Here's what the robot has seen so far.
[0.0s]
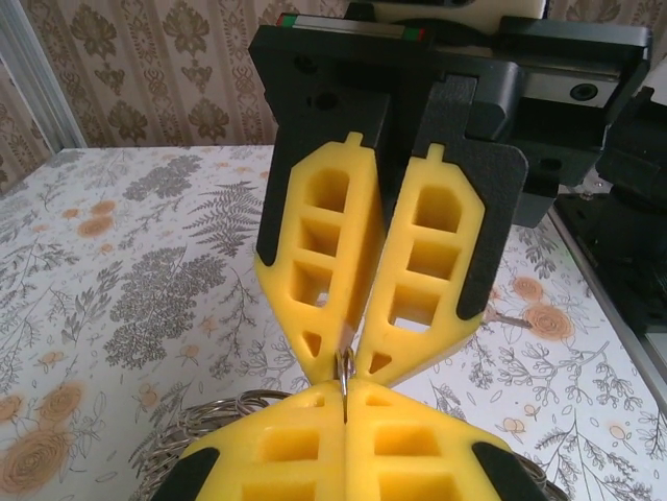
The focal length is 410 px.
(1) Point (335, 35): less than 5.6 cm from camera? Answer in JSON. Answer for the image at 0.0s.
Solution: {"result": false}
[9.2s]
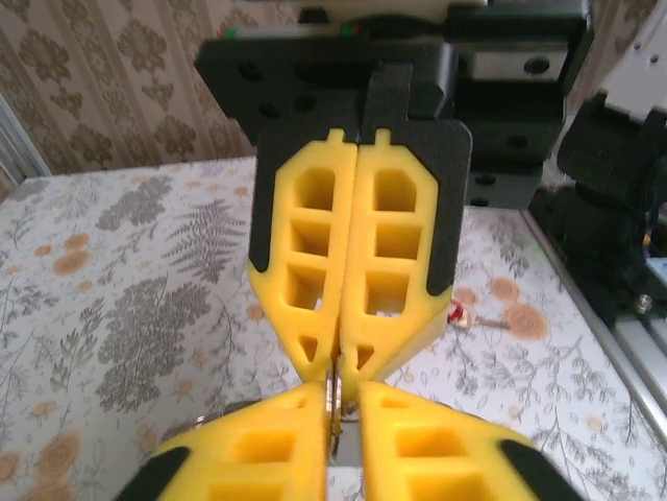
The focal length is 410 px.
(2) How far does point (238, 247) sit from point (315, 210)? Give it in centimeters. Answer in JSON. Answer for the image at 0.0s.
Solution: {"result_cm": 35.5}
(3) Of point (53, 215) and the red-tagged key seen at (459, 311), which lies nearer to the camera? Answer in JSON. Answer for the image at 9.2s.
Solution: {"result": "red-tagged key seen at (459, 311)"}
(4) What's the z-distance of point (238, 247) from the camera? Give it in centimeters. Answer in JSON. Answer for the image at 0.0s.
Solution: {"result_cm": 44.2}
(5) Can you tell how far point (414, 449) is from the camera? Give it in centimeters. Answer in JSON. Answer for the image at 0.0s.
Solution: {"result_cm": 7.3}
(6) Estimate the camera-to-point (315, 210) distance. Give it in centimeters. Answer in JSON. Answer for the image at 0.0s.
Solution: {"result_cm": 10.2}
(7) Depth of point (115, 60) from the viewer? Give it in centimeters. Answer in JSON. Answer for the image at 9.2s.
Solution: {"result_cm": 58.0}
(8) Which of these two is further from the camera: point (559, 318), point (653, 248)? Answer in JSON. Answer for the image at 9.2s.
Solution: {"result": "point (653, 248)"}
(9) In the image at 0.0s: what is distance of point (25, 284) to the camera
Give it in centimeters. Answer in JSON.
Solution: {"result_cm": 41.0}
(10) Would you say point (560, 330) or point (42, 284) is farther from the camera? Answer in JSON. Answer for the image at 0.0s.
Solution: {"result": "point (42, 284)"}
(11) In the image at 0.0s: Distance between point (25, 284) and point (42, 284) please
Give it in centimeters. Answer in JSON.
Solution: {"result_cm": 1.8}
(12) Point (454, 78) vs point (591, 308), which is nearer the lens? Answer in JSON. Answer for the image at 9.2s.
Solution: {"result": "point (454, 78)"}
